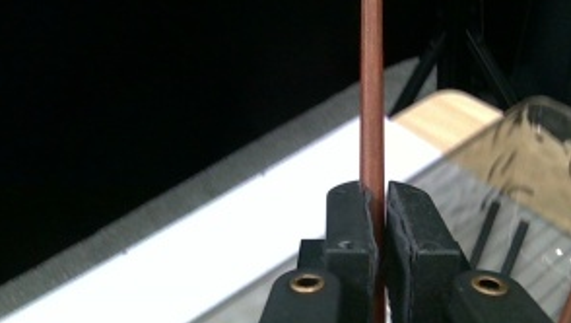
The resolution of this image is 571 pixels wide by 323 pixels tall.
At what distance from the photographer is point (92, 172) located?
109.2cm

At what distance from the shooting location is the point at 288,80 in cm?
128.6

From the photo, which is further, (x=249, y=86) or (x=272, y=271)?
(x=249, y=86)

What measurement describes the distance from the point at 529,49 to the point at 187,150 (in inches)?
39.72

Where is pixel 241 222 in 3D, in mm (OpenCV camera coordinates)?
(-33, 48, 332)

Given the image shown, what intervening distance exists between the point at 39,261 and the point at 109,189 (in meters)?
0.251

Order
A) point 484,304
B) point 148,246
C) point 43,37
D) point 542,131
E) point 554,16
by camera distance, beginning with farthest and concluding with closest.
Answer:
point 554,16, point 43,37, point 148,246, point 542,131, point 484,304

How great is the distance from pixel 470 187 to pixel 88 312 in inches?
10.82

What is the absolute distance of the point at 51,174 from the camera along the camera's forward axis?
3.426 feet

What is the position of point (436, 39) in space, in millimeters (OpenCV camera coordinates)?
(441, -355, 1211)

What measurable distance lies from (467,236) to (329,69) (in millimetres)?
1132

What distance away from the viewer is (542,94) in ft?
3.887

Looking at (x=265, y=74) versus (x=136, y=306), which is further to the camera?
(x=265, y=74)

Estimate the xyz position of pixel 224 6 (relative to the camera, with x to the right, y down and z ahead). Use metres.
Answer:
(-0.148, -0.385, 1.100)

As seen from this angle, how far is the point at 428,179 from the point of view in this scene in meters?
0.232

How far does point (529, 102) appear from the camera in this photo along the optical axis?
245 mm

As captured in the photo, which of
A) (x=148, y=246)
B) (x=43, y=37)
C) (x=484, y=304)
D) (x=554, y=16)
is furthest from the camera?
(x=554, y=16)

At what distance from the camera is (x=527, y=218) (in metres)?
0.266

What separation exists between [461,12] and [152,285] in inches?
43.11

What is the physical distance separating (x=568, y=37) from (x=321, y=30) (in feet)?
2.201

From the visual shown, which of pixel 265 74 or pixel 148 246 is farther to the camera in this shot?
pixel 265 74

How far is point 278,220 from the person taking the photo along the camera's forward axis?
1.061ft

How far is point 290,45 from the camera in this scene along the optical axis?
123.5 cm
